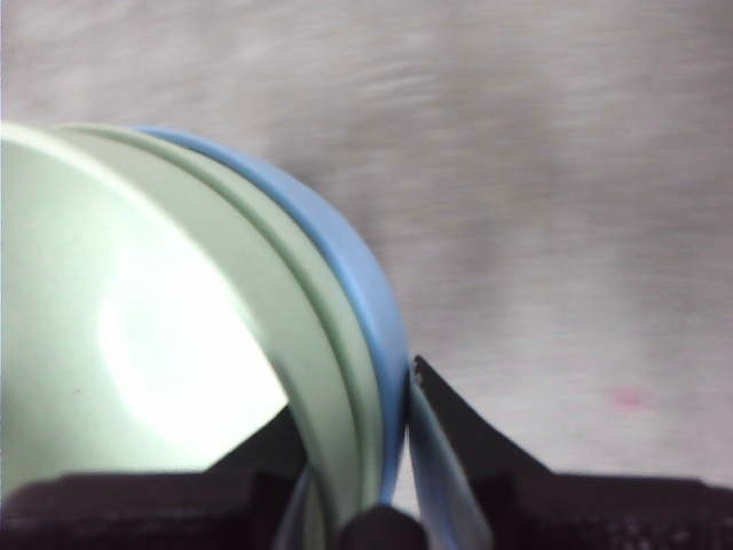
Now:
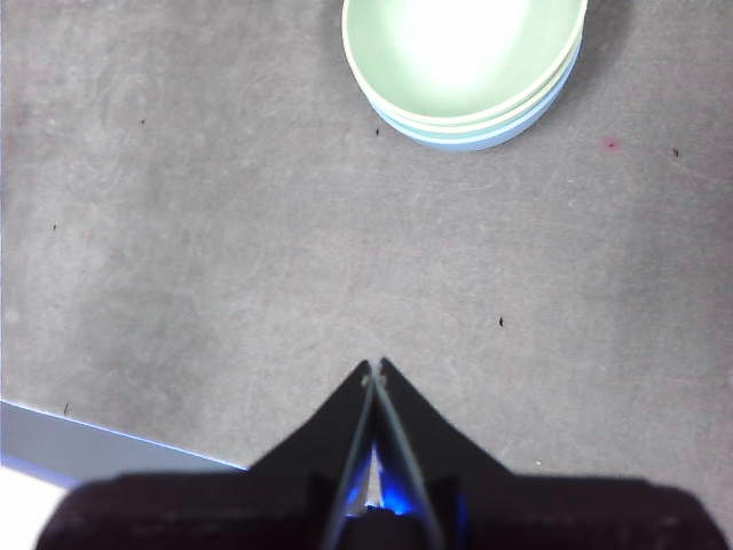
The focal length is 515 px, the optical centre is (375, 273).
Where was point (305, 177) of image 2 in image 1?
hidden
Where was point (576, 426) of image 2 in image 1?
out of view
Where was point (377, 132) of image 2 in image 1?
hidden
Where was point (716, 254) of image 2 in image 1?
out of view
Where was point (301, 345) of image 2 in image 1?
out of view
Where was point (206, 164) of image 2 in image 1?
hidden
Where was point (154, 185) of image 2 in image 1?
hidden
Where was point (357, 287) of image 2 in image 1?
out of view
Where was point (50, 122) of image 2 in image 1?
out of view
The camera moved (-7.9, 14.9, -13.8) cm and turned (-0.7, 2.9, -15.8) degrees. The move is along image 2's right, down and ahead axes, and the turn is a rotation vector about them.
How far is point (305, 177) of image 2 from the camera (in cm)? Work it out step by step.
In image 1: hidden, so can't triangulate
Depth ≈ 39.5 cm
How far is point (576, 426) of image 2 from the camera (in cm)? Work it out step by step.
In image 1: out of view, so can't triangulate
Depth ≈ 30.9 cm
